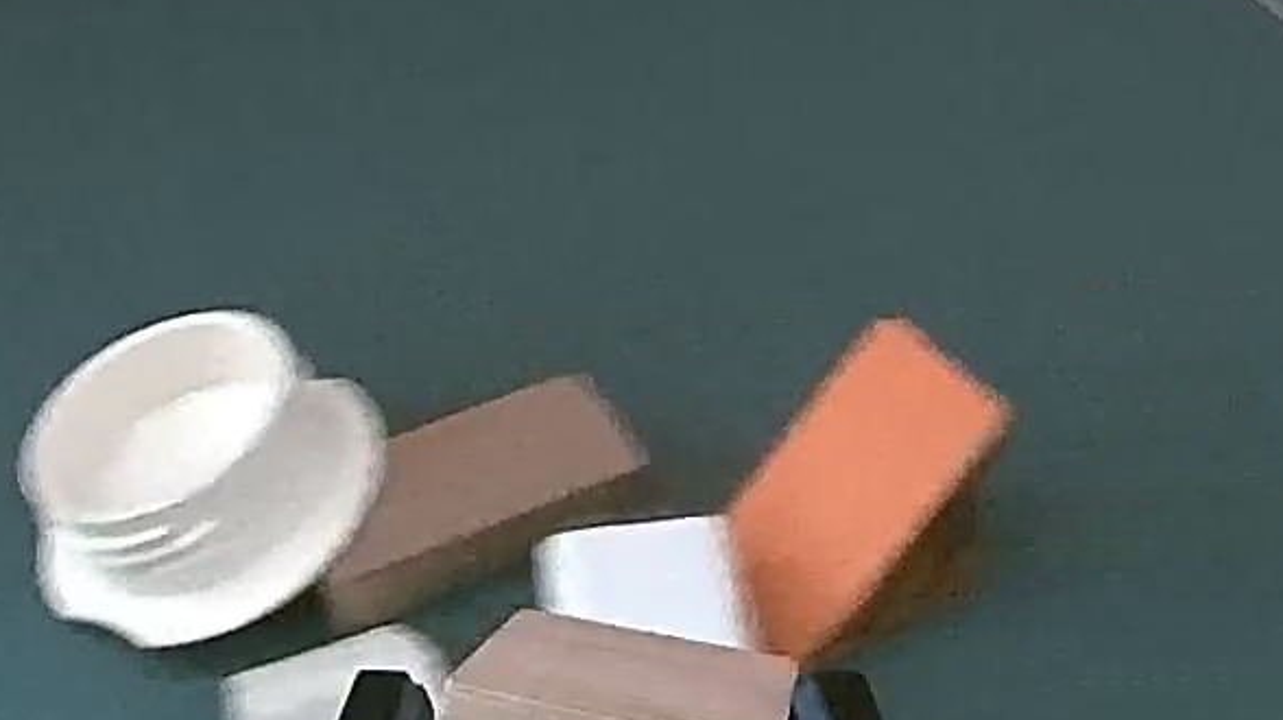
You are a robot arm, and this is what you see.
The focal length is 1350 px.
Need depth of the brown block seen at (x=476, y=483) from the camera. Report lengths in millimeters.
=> The brown block seen at (x=476, y=483) sits about 229 mm away.
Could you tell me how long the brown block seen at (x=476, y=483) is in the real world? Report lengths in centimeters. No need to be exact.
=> It measures roughly 5 cm.
